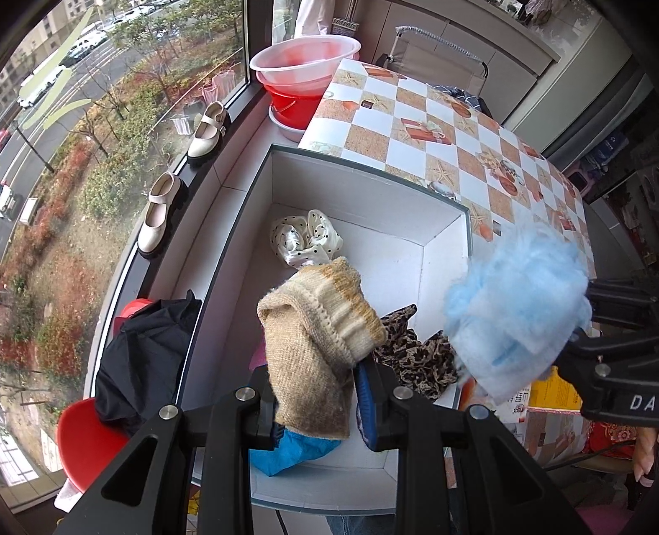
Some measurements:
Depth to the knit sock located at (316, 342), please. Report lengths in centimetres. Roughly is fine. Around 8 centimetres.
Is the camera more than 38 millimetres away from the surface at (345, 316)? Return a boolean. True
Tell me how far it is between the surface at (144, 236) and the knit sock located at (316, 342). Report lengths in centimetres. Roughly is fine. Around 71 centimetres.
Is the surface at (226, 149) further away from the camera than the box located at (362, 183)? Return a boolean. True
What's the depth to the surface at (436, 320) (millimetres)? Around 241 millimetres.
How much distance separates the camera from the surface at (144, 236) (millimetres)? Around 571 millimetres.
